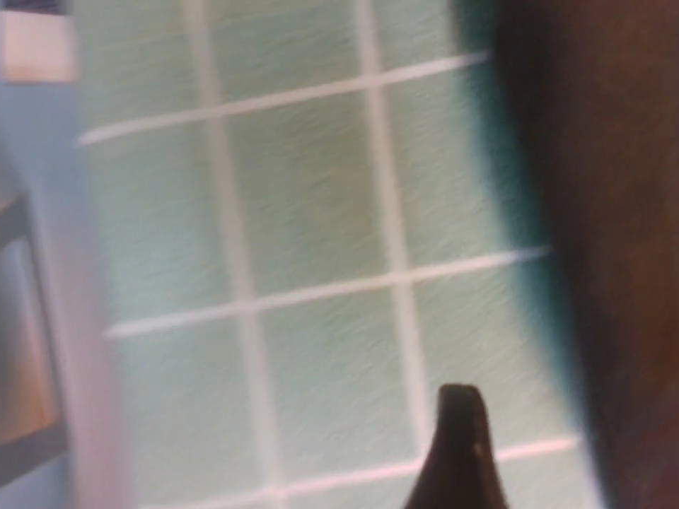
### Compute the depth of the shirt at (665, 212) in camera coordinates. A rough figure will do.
6 inches.

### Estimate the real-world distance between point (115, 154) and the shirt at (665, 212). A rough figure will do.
6 inches.

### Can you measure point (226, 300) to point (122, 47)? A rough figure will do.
3 inches.

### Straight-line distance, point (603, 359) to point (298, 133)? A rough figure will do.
4 inches.

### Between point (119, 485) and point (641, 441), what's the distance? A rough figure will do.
5 inches.

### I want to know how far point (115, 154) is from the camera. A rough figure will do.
7 inches.

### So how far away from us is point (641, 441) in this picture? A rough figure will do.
6 inches.

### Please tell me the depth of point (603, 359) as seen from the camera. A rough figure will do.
6 inches.

